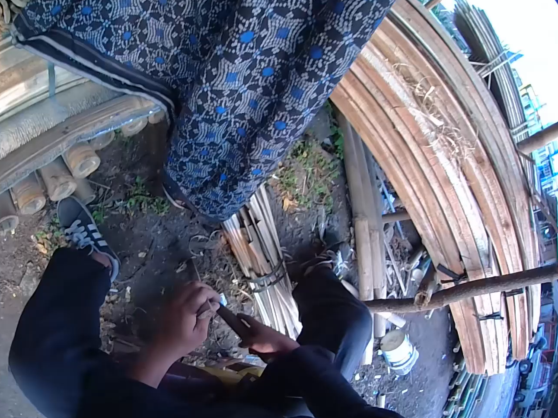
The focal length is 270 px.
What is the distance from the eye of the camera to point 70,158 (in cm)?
27.4

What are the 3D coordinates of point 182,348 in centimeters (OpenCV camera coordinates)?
(-13.2, 20.2, 32.7)

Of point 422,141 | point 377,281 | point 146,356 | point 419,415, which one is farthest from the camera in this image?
point 419,415

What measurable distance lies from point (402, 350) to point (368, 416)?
1406mm

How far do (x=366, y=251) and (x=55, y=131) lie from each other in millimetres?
1238

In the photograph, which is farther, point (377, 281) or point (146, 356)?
point (377, 281)

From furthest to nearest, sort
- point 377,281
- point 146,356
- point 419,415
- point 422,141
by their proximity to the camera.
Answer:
1. point 419,415
2. point 377,281
3. point 422,141
4. point 146,356

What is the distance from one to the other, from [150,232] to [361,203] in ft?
3.12

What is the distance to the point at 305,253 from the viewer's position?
106.2 centimetres

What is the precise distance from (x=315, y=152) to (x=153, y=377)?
1.04m

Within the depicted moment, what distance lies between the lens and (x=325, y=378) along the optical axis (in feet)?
1.44

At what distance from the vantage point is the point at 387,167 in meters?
0.72

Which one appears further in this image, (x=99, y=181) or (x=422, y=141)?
(x=99, y=181)

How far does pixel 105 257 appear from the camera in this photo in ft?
1.85

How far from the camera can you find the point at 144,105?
0.37m

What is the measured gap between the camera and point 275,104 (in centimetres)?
34.0

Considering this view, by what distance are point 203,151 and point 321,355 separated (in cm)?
45.3

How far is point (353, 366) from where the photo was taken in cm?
50.0

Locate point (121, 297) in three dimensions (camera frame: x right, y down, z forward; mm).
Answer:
(-468, 270, 669)

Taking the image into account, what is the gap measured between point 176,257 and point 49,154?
22.75 inches

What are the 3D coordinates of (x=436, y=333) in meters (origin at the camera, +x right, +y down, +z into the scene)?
(1.458, 1.031, 1.859)

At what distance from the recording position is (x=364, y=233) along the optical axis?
1202mm

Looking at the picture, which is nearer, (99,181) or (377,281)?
(99,181)
